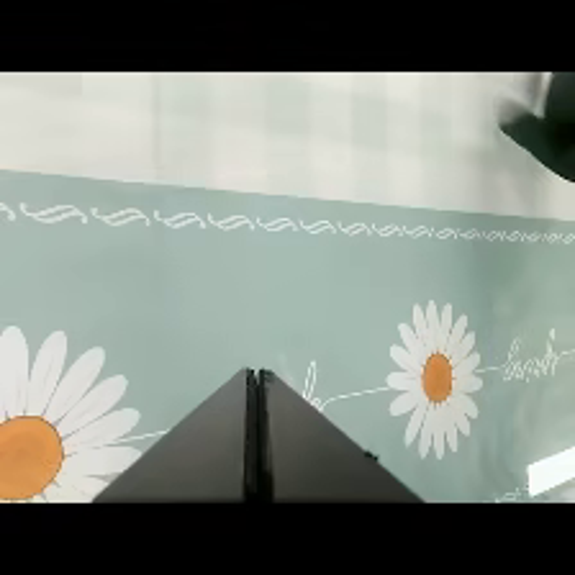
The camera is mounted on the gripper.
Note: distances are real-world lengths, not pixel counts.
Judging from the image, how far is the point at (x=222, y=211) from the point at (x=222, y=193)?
Approximately 1.1 centimeters.
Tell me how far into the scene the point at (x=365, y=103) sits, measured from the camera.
Approximately 43.7 centimeters.
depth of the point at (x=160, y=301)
Approximately 32.8 centimeters.
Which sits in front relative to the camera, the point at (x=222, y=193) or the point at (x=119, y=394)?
The point at (x=119, y=394).
